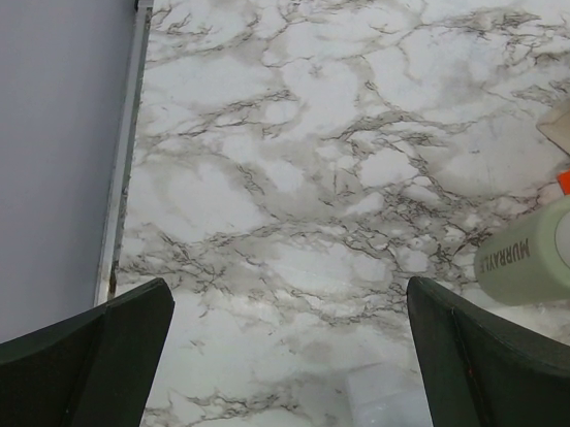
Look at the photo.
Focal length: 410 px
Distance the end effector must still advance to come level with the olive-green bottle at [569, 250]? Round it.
3 inches.
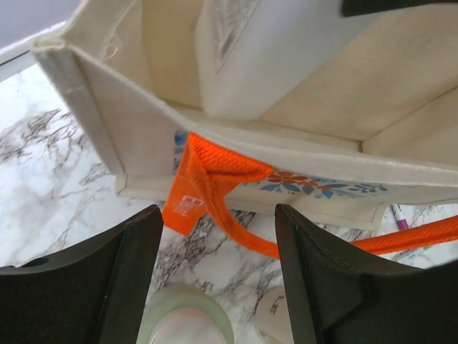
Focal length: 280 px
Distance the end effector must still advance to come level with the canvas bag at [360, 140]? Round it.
8 inches.
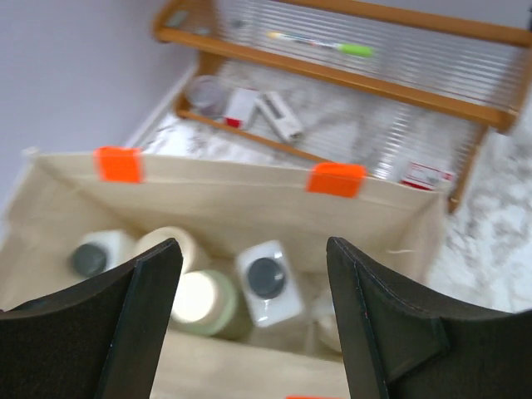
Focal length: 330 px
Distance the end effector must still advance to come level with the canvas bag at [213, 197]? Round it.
5 inches.
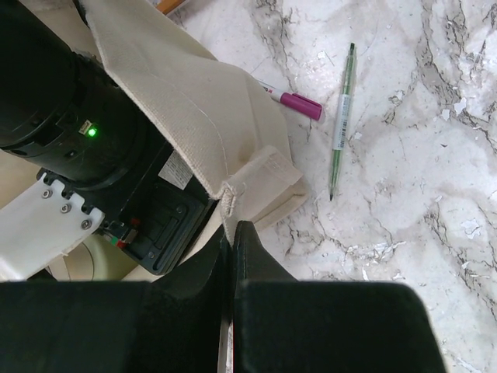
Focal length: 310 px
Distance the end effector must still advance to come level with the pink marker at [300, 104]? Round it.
6 inches.
